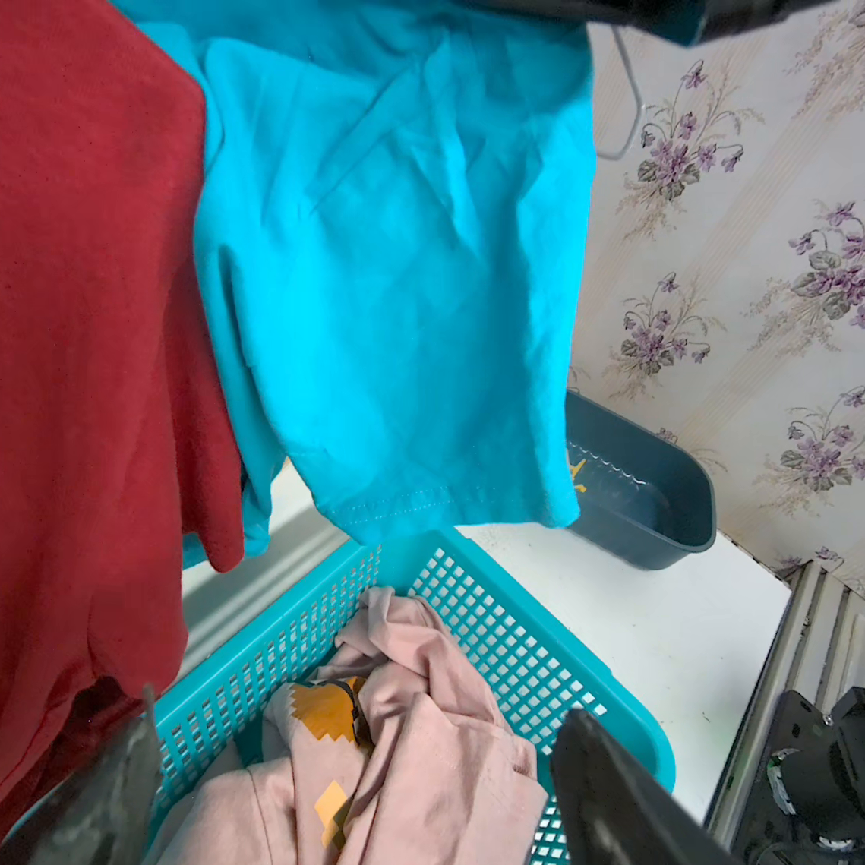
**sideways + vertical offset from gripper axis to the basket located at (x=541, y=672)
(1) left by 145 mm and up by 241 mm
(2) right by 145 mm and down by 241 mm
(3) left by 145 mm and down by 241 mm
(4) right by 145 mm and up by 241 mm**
2

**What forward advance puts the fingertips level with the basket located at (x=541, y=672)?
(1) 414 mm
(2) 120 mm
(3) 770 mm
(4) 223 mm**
4

